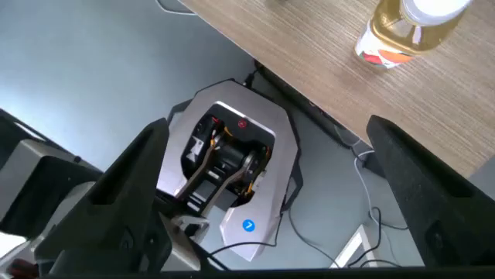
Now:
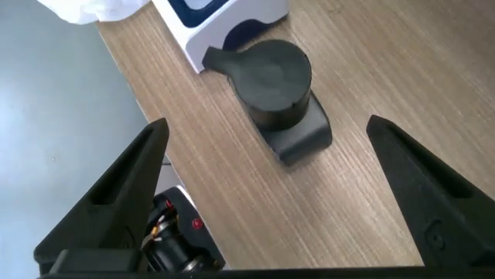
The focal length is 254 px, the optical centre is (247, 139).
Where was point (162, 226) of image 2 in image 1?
[216, 138]
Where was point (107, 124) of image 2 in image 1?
[138, 85]
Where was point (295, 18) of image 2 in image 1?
out of view
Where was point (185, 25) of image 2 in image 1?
out of view
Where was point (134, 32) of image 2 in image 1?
out of view
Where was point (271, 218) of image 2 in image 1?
[284, 30]
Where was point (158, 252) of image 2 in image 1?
[221, 157]
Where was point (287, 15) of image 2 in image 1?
out of view
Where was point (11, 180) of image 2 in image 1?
[89, 157]
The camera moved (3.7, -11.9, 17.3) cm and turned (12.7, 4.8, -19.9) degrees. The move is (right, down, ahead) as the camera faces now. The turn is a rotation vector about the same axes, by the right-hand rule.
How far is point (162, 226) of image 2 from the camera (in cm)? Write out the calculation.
In image 1: (216, 138)
Lens distortion: small
Corrected for the turn = (216, 138) rotated by (-12.7, -4.8, 19.9) degrees = (186, 180)
Shift in y = 180 − 226 = -46 px
Pixels from centre = 180 − 139 = 41 px
Depth = (focal length × move down − pixels from centre × move ahead) / shift = (254 × (-11.9) − 41 × 17.3) / (-46) = (-3022.6 − 709.3) / (-46) = -3731.9 / (-46) = 81.1 cm
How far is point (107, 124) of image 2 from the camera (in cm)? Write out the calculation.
In image 1: (138, 85)
Lens distortion: small
Corrected for the turn = (138, 85) rotated by (-12.7, -4.8, 19.9) degrees = (133, 103)
Shift in x = 133 − 107 = 26 px
Pixels from centre = 133 − 247 = -114 px
Depth = (focal length × move right − pixels from centre × move ahead) / shift = (254 × 3.7 − (-114) × 17.3) / 26 = (939.8 − (-1972.2)) / 26 = 2912 / 26 = 112.0 cm
